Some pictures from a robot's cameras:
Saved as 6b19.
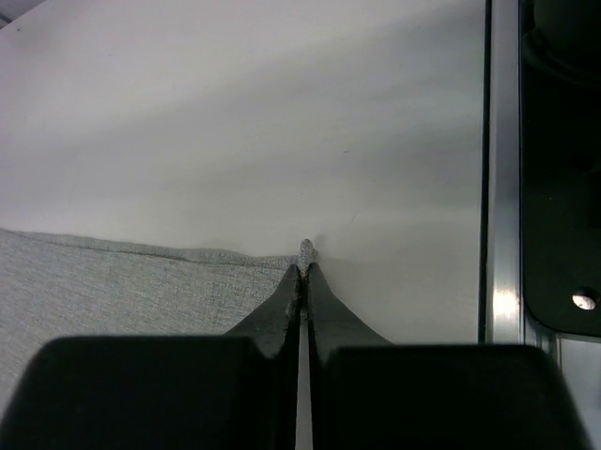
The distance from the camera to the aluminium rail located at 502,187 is 13 centimeters.
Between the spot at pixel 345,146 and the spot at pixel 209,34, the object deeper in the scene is the spot at pixel 209,34.
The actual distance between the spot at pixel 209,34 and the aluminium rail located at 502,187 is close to 22 centimeters.
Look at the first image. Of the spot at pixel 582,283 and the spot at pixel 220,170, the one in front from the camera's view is the spot at pixel 582,283.
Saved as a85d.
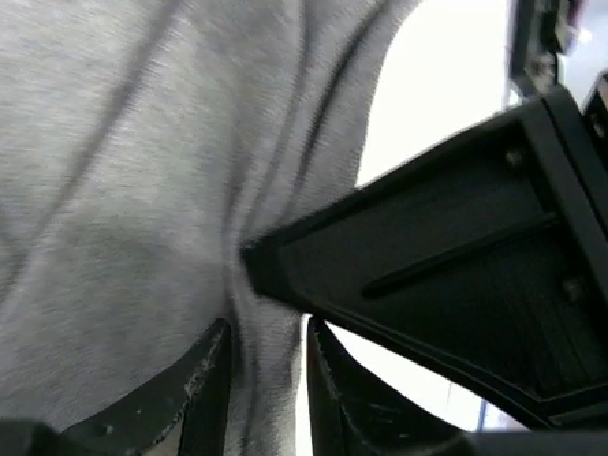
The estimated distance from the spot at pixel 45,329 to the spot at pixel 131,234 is 3 centimeters.
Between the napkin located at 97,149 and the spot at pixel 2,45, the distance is 3 centimeters.
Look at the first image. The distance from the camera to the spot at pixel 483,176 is 13 centimeters.
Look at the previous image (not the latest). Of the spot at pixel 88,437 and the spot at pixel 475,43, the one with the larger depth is the spot at pixel 475,43.
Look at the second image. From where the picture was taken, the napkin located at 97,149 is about 12 centimeters away.
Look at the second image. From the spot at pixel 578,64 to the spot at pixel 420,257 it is 48 centimeters.
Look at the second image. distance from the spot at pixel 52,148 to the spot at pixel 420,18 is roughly 18 centimeters
